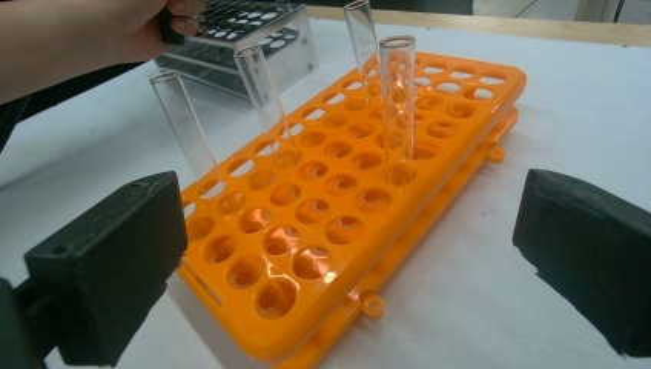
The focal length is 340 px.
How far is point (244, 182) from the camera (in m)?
0.20
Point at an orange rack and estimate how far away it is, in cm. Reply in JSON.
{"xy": [306, 232], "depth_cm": 16.4}
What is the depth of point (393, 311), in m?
0.18
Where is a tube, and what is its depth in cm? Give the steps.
Position in the image: (398, 45)
Edge pixels: (384, 110), (413, 110)
Size in pixels = 413 - 384 = 29 px
True size ≈ 1.3 cm
Distance = focal length · true size / size in pixels = 340 · 1.3 / 29 = 15.2 cm
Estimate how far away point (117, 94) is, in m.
0.48
